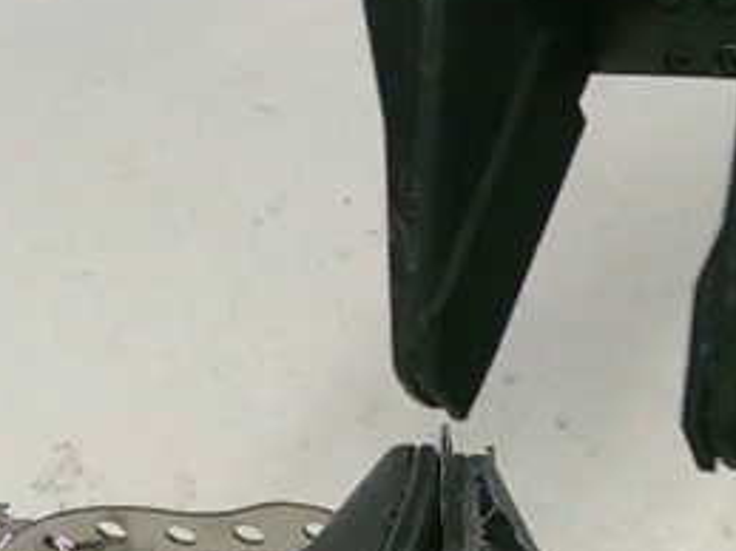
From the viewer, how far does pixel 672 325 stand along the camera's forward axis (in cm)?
53.7

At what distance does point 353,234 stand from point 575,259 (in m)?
0.110

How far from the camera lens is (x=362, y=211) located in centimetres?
62.3

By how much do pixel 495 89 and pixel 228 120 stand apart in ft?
1.720

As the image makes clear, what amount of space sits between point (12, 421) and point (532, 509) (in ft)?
0.748

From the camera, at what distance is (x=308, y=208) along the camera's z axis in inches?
24.83

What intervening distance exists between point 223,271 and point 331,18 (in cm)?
23.5

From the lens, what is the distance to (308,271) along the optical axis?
592mm

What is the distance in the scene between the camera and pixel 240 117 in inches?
27.44

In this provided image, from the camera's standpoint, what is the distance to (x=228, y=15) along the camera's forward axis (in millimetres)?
786

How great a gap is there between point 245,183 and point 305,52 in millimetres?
127

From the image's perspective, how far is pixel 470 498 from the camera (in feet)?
0.397

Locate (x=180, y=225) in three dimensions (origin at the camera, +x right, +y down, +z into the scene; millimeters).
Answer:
(-92, -24, 631)

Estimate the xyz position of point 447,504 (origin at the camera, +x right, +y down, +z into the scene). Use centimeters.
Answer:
(0.9, 2.4, 13.0)

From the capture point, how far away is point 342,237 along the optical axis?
60.9 cm

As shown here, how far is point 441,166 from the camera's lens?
0.181m

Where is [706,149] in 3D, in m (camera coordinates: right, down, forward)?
(0.177, -0.066, 0.631)

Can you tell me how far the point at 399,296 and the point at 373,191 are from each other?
0.451m
